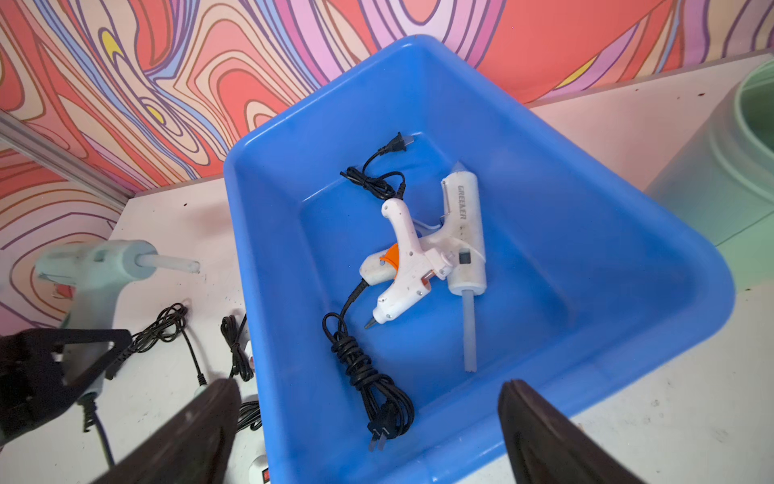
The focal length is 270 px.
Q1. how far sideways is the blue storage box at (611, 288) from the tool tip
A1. 19.7 centimeters right

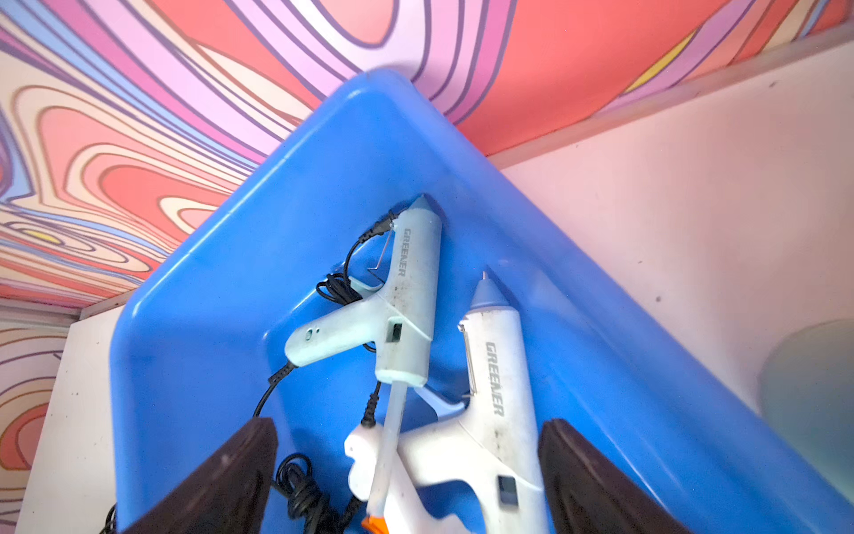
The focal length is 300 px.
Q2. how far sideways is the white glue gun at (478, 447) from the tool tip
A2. 4.3 centimeters right

